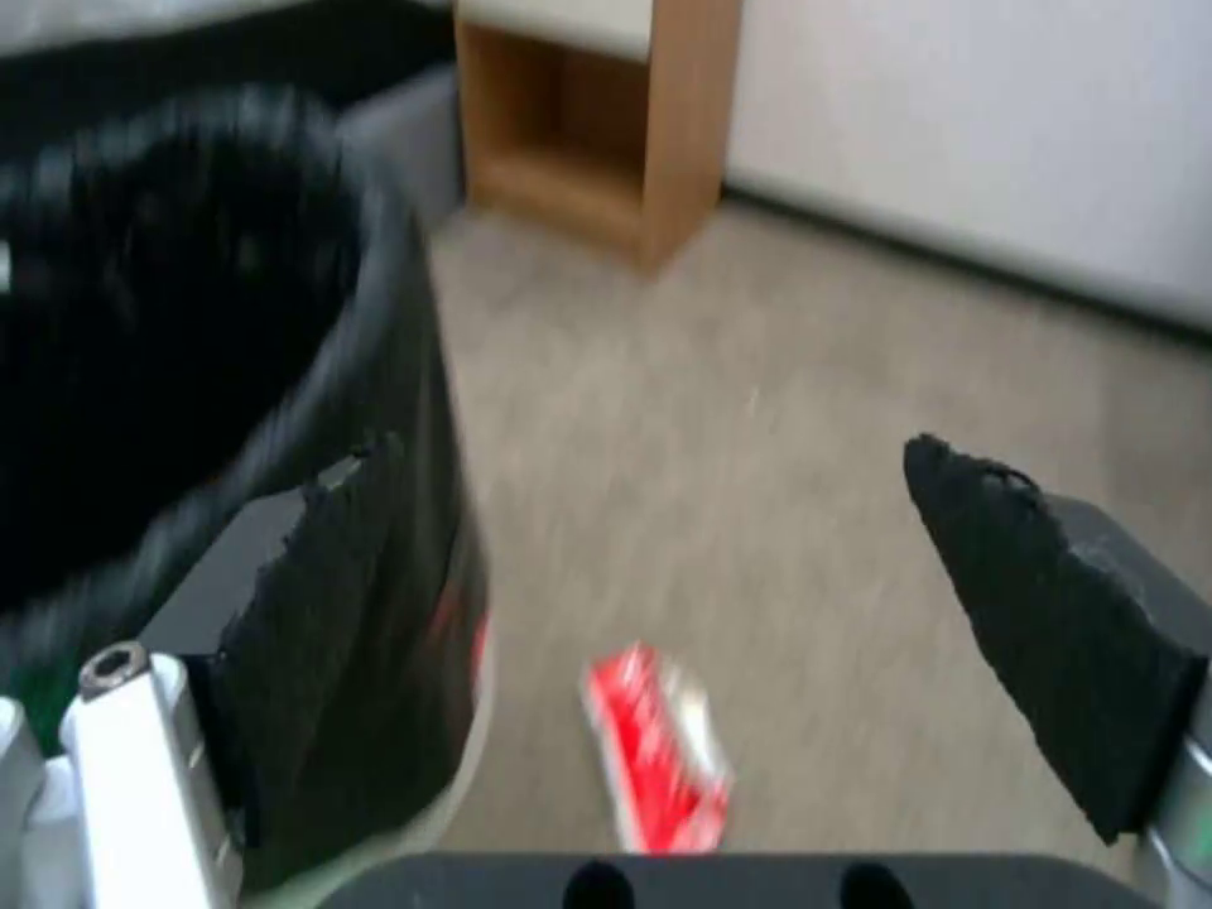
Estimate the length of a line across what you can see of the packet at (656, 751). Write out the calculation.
True size ≈ 10.2 cm
Edge pixels: (602, 766), (716, 736)
Size in pixels = √((716 − 602)² + (766 − 736)²) = 118 px
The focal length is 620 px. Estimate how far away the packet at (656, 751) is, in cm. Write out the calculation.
Depth = focal length × true size ÷ size in pixels = 620 × 10.2 ÷ 118 = 53.6 cm
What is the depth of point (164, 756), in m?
0.061
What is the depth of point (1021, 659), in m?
0.094
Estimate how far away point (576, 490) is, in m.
0.734
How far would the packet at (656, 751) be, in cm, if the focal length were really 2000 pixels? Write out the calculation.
Depth = focal length × true size ÷ size in pixels = 2000 × 10.2 ÷ 118 = 172.9 cm
